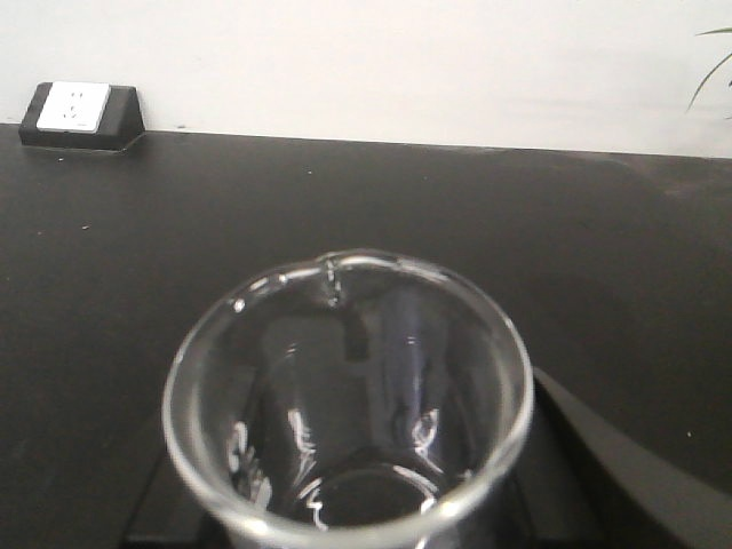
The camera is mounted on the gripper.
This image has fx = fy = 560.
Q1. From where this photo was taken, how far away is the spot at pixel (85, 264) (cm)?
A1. 56.4 cm or so.

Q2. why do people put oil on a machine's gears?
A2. oil cuts down friction, so the gears run smoother and wear out more slowly.

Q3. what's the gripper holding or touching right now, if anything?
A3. it looks like it's got a clear glass container between its dark fingers.

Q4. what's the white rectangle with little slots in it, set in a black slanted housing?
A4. a power outlet

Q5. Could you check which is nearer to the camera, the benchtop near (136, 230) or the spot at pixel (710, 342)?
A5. The spot at pixel (710, 342) is closer.

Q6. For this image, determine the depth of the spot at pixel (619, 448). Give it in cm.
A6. About 8.6 cm.

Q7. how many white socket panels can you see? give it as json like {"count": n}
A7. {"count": 1}

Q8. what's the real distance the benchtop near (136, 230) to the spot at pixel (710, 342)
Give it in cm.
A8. Estimated: 56.5 cm.

